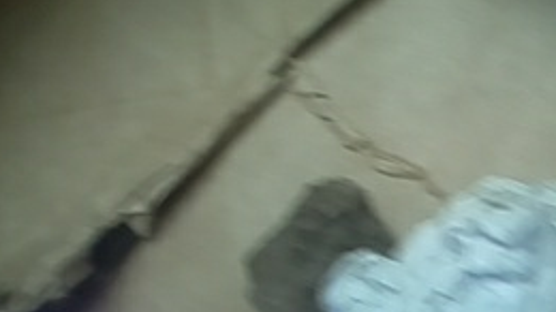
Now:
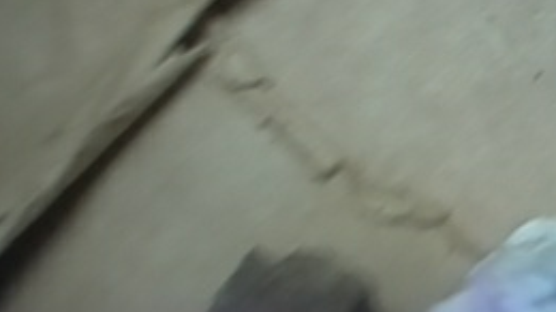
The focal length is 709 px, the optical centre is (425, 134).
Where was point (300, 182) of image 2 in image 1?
[342, 152]
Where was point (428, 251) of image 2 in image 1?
[414, 192]
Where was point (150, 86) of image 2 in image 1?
[258, 96]
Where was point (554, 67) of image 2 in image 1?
[491, 87]
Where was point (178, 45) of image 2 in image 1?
[273, 72]
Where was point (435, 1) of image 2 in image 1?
[423, 48]
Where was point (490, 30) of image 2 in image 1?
[454, 66]
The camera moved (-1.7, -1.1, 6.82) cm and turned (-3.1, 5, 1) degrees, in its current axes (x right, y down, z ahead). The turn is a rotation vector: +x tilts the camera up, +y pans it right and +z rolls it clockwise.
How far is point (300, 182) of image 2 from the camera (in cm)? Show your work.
Match in image 1: (342, 152)
Lens distortion: small
Corrected for the turn = (342, 152) rotated by (3.1, -5, -1) degrees = (278, 116)
Parallax in y = 116 - 182 = -66 px
Pixels from centre = 116 - 134 = -18 px
Depth = (focal length * move down - pixels from centre * move ahead) / parallax = (709 * (-1.1) - (-18) * 6.82) / (-66) = (-779.9 - (-122.76)) / (-66) = -657.14 / (-66) = 10.0 cm
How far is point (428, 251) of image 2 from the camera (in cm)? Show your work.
Match in image 1: (414, 192)
Lens distortion: small
Corrected for the turn = (414, 192) rotated by (3.1, -5, -1) degrees = (353, 154)
Parallax in y = 154 - 251 = -97 px
Pixels from centre = 154 - 134 = 20 px
Depth = (focal length * move down - pixels from centre * move ahead) / parallax = (709 * (-1.1) - 20 * 6.82) / (-97) = (-779.9 - 136.4) / (-97) = -916.3 / (-97) = 9.4 cm
